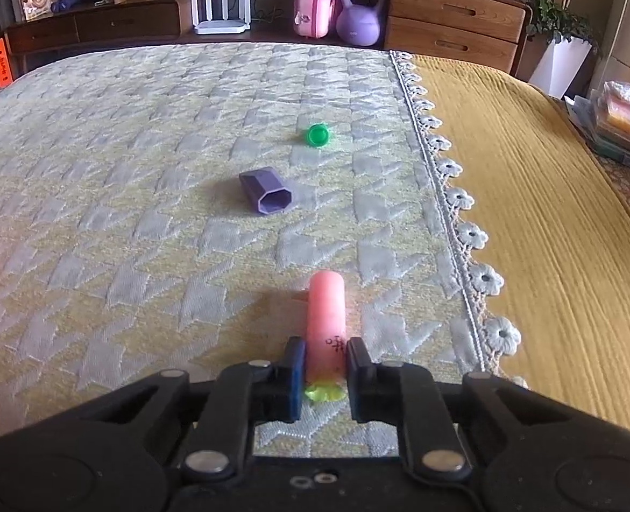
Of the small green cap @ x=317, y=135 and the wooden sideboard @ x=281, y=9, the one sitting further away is the wooden sideboard.
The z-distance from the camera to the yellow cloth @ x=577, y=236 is 23.6 cm.
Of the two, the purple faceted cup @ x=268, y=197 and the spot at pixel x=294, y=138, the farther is the spot at pixel x=294, y=138.
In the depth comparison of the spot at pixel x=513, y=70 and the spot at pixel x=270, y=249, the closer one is the spot at pixel x=270, y=249.
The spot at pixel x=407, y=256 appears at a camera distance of 21.4 cm.
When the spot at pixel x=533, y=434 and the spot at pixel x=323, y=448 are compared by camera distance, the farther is the spot at pixel x=323, y=448.
